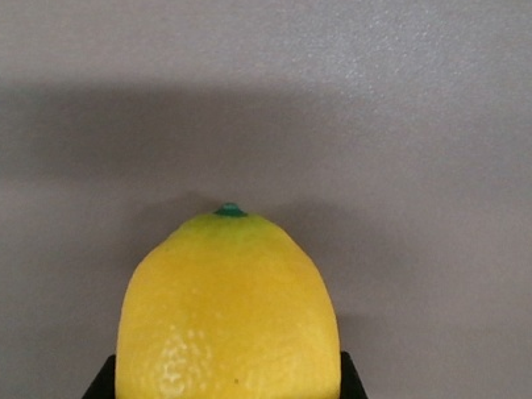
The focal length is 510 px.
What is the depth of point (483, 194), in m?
0.159
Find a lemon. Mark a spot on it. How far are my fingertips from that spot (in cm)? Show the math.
Where the fingertips would meet: pixel (229, 375), depth ≈ 16.4 cm
Lemon: pixel (228, 373), depth ≈ 11.8 cm
Ahead = object depth − fingertip depth = 11.8 − 16.4 = -4.6 cm
Right of the fingertips ≈ 0.3 cm
Down from the fingertips ≈ -1.7 cm
Distance = √(ahead² + right² + down²) = √((-4.6)² + 0.3² + (-1.7)²) = 4.9 cm
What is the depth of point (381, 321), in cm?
16.8
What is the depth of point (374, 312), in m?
0.167
